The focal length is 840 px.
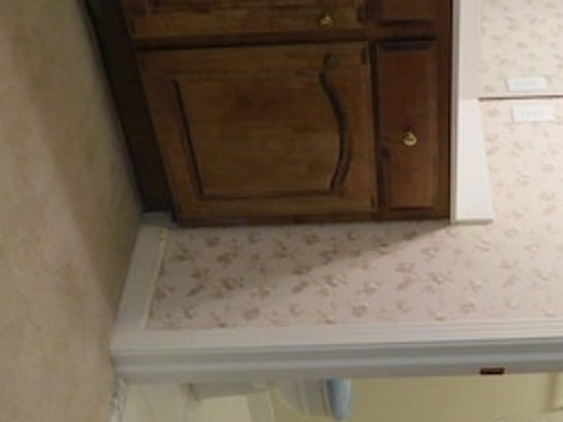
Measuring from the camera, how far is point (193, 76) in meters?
1.62

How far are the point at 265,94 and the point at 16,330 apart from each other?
0.65 m

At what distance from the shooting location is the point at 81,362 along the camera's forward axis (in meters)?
1.49

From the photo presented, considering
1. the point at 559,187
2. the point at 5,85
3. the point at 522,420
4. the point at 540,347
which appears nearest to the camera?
the point at 5,85

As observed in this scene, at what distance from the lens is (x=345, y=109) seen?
63.9 inches

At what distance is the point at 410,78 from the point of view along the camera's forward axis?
1.57m

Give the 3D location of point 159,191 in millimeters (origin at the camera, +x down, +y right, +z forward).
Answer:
(-40, -260, 1862)

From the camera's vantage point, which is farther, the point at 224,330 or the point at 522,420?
the point at 522,420

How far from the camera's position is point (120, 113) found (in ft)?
5.62

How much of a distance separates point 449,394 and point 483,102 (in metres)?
1.07

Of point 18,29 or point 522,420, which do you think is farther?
point 522,420

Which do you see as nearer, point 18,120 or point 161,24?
point 18,120

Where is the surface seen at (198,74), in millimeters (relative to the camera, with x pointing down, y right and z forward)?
(-254, -152, 1613)

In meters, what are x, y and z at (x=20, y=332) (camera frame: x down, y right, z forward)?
(0.18, -0.38, 1.27)

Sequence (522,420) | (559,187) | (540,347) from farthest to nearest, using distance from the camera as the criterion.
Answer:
(522,420)
(559,187)
(540,347)

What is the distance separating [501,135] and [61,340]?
118 cm

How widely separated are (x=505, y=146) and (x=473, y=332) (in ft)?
2.03

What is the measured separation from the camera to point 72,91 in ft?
4.99

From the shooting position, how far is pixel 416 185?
1.74m

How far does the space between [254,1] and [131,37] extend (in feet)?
0.81

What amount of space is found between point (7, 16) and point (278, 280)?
725 millimetres

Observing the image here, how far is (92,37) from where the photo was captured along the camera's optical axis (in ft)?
5.25

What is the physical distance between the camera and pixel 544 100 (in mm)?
2171
